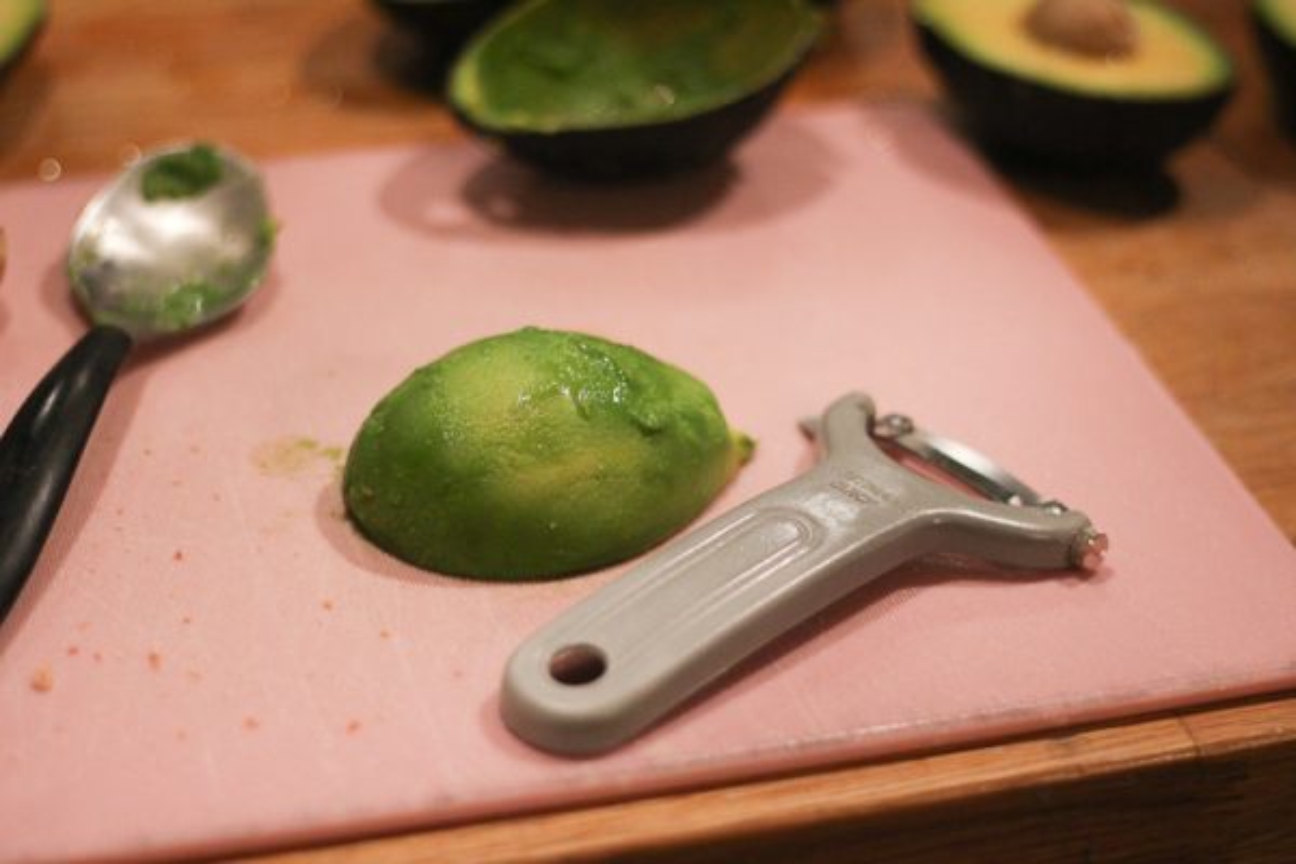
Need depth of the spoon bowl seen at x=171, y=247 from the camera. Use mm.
522 millimeters.
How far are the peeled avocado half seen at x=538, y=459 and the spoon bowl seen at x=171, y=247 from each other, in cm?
14.0 centimeters.
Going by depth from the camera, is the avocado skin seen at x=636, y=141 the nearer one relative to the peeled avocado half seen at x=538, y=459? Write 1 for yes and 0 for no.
0
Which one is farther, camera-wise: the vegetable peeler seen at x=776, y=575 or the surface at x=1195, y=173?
The surface at x=1195, y=173.
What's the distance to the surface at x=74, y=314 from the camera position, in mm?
513 millimeters.
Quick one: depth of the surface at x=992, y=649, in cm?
42.4 centimeters.
